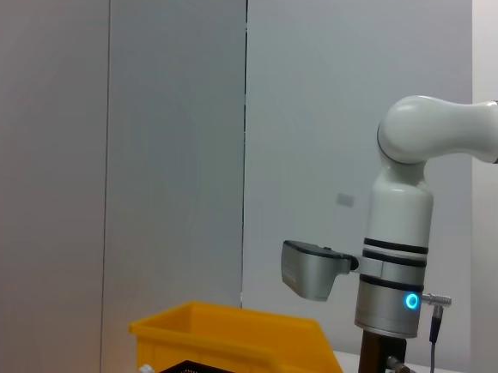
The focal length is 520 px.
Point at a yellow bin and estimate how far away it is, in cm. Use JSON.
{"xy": [243, 346], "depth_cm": 54.0}
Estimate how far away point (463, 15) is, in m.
0.876
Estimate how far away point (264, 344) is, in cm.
66.1
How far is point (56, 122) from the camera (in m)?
0.586
